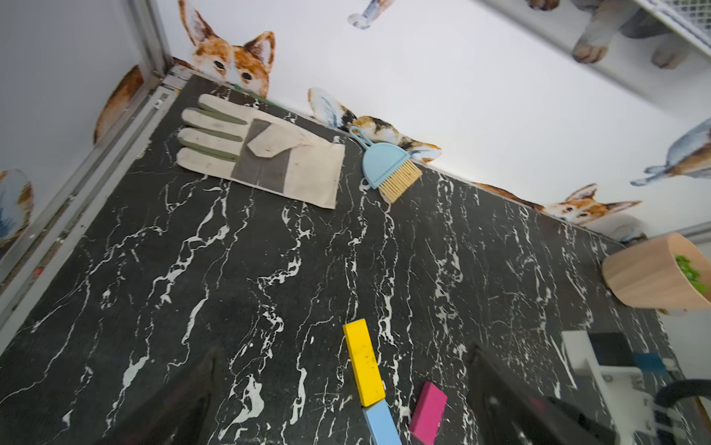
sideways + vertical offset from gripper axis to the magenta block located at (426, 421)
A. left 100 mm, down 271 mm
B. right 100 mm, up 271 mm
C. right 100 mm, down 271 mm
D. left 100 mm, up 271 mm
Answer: C
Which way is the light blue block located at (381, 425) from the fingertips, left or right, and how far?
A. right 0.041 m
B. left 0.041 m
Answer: A
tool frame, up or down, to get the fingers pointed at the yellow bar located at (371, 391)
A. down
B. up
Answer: A
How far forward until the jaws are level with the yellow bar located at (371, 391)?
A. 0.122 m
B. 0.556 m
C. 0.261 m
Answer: A
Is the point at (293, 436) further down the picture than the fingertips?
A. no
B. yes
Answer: B
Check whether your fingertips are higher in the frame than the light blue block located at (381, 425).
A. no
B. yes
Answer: B
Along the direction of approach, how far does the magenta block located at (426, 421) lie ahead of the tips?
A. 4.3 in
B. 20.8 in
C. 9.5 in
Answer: A
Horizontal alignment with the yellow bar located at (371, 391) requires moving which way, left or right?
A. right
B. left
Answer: A
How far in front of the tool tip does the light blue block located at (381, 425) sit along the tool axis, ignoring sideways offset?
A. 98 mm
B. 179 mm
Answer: A
